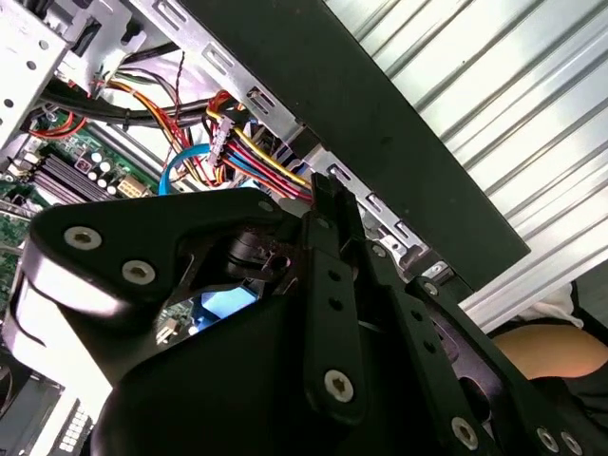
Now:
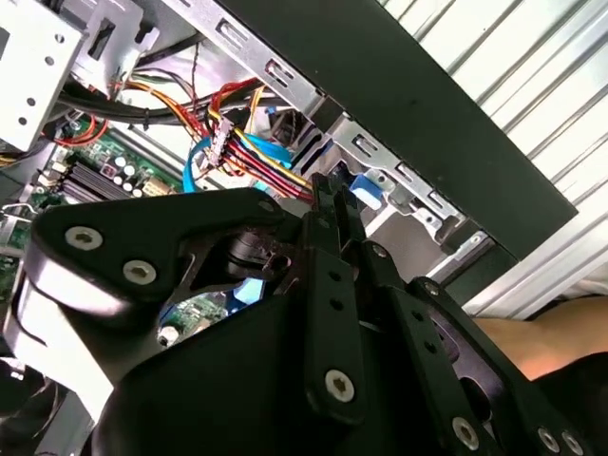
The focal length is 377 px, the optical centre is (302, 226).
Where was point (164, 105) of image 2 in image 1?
[145, 108]
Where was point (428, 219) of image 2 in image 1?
[395, 246]
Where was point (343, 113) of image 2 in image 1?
[320, 143]
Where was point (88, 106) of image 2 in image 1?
[69, 104]
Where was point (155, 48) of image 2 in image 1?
[141, 49]
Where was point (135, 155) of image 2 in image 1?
[112, 151]
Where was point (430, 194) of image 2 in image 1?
[397, 224]
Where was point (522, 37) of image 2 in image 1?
[497, 73]
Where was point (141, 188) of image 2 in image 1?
[115, 185]
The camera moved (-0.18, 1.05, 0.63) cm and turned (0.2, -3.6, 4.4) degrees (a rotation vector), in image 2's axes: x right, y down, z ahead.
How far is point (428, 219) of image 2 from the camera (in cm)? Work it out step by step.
Same point in image 1: (395, 246)
Lens distortion: small
Without the rotation = (395, 246) rotated by (-0.2, 3.6, -4.4) degrees = (422, 239)
Shift in y = 239 - 219 = 20 px
Pixels from centre = 239 - 226 = 13 px
Depth = (focal length * move down - pixels from centre * move ahead) / shift = (377 * 1.05 - 13 * 0.63) / 20 = (395.85 - 8.19) / 20 = 387.66 / 20 = 19.4 cm
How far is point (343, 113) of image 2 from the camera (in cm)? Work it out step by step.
Same point in image 1: (320, 143)
Lens distortion: small
Without the rotation = (320, 143) rotated by (-0.2, 3.6, -4.4) degrees = (337, 142)
Shift in y = 142 - 113 = 29 px
Pixels from centre = 142 - 226 = -84 px
Depth = (focal length * move down - pixels from centre * move ahead) / shift = (377 * 1.05 - (-84) * 0.63) / 29 = (395.85 - (-52.92)) / 29 = 448.77 / 29 = 15.5 cm
